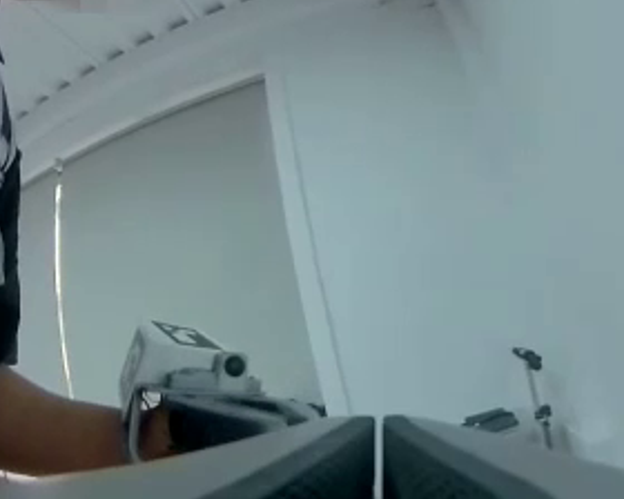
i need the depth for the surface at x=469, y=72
4.5 ft

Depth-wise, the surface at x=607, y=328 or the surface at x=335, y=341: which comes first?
the surface at x=607, y=328

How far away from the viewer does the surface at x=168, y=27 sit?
5.8 ft

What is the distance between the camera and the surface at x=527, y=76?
3.2 ft

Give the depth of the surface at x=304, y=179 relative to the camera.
4.9 ft

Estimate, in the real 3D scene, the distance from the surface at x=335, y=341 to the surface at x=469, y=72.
4.5 ft

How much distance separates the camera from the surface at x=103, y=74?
6.2 ft

